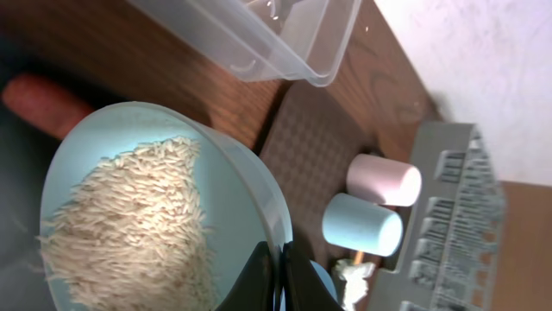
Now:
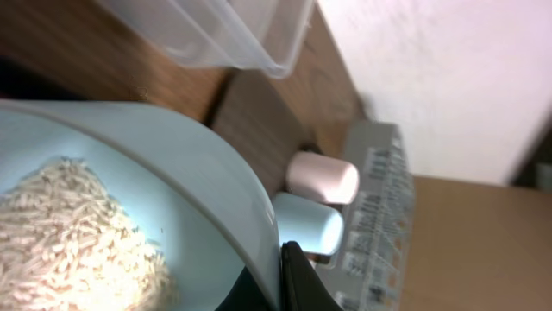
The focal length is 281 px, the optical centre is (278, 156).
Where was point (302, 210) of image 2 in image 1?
[359, 211]
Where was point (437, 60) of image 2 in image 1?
[524, 50]
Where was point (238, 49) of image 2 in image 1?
[285, 64]
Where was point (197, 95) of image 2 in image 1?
[258, 104]
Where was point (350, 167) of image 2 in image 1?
[412, 169]
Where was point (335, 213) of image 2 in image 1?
[393, 216]
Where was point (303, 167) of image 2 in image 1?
[362, 169]
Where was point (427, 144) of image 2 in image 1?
[520, 146]
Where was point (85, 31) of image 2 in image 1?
[170, 60]
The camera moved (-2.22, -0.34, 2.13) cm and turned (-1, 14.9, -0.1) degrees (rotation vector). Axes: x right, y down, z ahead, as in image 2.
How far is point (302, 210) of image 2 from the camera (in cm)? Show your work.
Match in image 1: (359, 211)
Lens distortion: small
With the camera's turn undone = (359, 211) rotated by (1, -14.9, 0.1) degrees = (284, 204)
Parallax in x = 284 - 302 = -18 px
Pixels from centre = 284 - 278 = 6 px
Depth = (focal length * move right - pixels from centre * move ahead) / parallax = (281 * (-2.22) - 6 * 2.13) / (-18) = (-623.82 - 12.78) / (-18) = -636.6 / (-18) = 35.4 cm
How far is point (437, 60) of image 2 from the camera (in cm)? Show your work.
Match in image 1: (524, 50)
Lens distortion: small
With the camera's turn undone = (524, 50) rotated by (1, -14.9, 0.1) degrees = (418, 62)
Parallax in x = 418 - 437 = -19 px
Pixels from centre = 418 - 278 = 140 px
Depth = (focal length * move right - pixels from centre * move ahead) / parallax = (281 * (-2.22) - 140 * 2.13) / (-19) = (-623.82 - 298.2) / (-19) = -922.02 / (-19) = 48.5 cm
